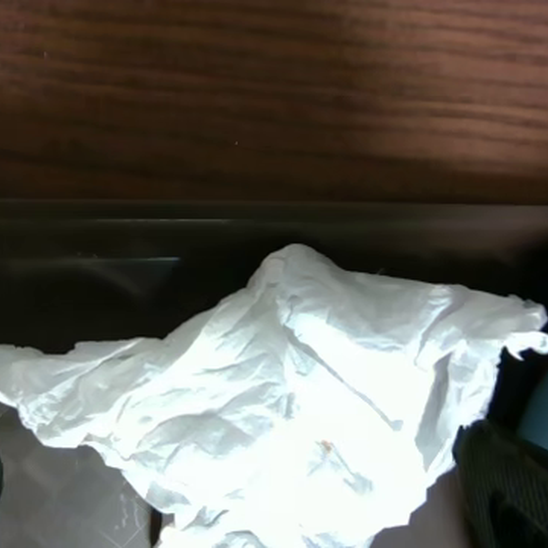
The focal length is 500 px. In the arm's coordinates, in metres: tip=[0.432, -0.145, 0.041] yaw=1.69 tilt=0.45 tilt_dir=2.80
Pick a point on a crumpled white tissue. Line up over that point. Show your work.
Crumpled white tissue: at (297, 398)
Spot straight below the gripper: (196, 403)
Gap right in the picture ≈ 0.026 m
Gap up in the picture ≈ 0.001 m
Picture right, in the arm's axes = (cos(yaw), sin(yaw)) = (cos(1.69), sin(1.69)) = (-0.119, 0.993)
Picture up, in the arm's axes = (-sin(yaw), cos(yaw)) = (-0.993, -0.119)
Move = gap right × picture right + gap up × picture up = 0.026 × (-0.119, 0.993) + 0.001 × (-0.993, -0.119) = (-0.004, 0.026) m
Target = tip + move = (0.432, -0.145) + (-0.004, 0.026) = (0.428, -0.119) m
Distance to move = √((-0.004)² + 0.026²) = 0.026 m
Lined up before moving (within 0.02 m)? 0.026 ≥ 0.02, so no
